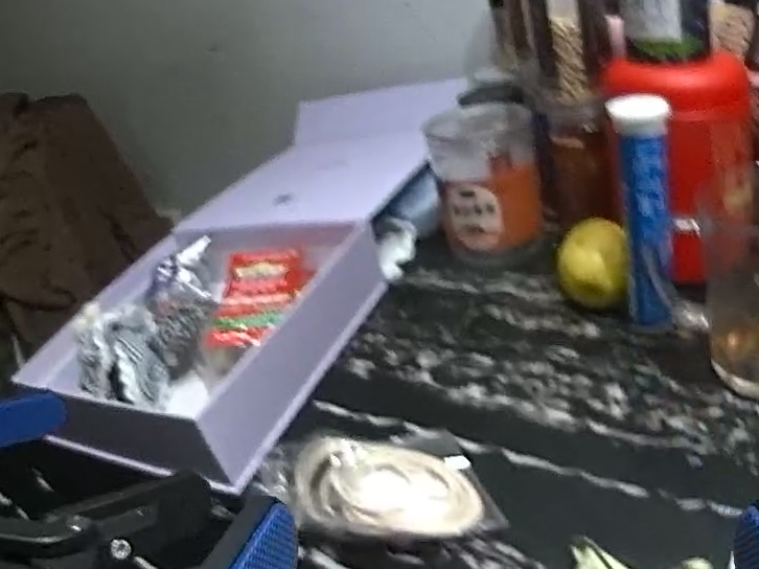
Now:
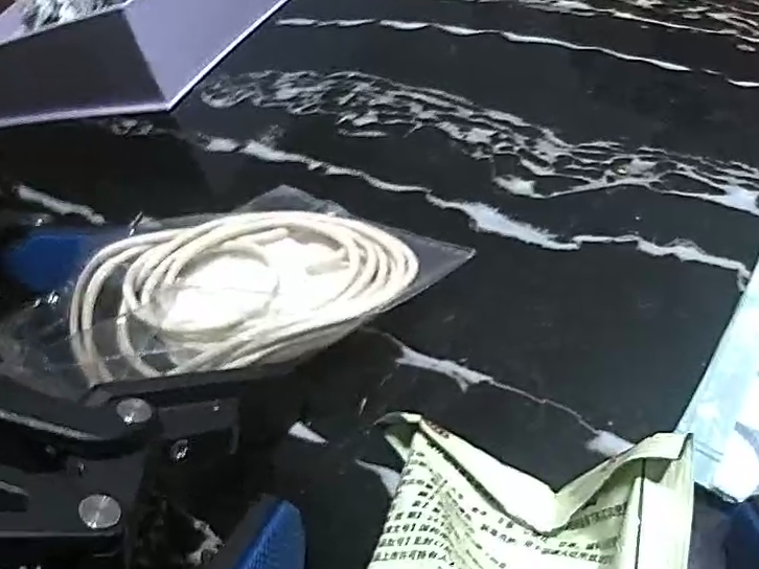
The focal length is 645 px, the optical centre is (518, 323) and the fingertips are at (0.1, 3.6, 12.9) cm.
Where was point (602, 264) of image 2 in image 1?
out of view
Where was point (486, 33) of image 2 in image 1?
[492, 452]
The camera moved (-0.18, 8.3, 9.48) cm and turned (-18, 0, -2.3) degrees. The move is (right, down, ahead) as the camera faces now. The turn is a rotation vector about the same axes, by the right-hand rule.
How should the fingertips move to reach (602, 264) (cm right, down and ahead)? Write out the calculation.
In image 1: out of view, so can't triangulate
Depth by eye ≈ 16.7 cm
Right of the camera = (x − centre x) × depth ÷ focal length = (602 − 518) × 16.7 ÷ 645 = 2.2 cm
Down from the camera = (y − centre y) × depth ÷ focal length = (264 − 323) × 16.7 ÷ 645 = -1.5 cm
From the fingertips = (right, down, depth) − fingertips = (2.2, -1.5, 16.7) − (0.1, 3.6, 12.9) = (2.1, -5.1, 3.8) cm
Is that point where the fingertips would close? no
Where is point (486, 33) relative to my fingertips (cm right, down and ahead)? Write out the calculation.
In image 1: (492, 452)
Lens distortion: too large to triangulate
Depth by eye ≈ 25.5 cm
Right of the camera ≈ -1.3 cm
Down from the camera ≈ -12.4 cm
From the fingertips = (right, down, depth) − fingertips = (-1.3, -12.4, 25.5) − (0.1, 3.6, 12.9) = (-1.4, -16.0, 12.6) cm
Is that point where the fingertips would close? no
